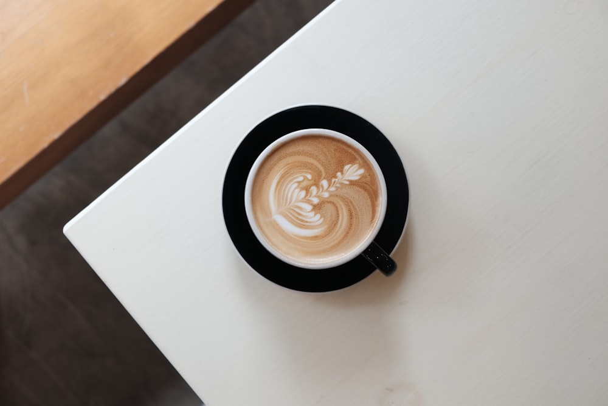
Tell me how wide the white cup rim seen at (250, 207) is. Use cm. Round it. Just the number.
11

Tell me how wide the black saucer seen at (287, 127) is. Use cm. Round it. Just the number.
15

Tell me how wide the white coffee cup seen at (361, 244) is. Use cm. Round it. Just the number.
10

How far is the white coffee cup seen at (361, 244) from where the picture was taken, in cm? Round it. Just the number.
49

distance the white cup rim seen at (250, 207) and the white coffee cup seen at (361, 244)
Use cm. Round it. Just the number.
9

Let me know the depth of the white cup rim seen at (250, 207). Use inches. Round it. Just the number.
19

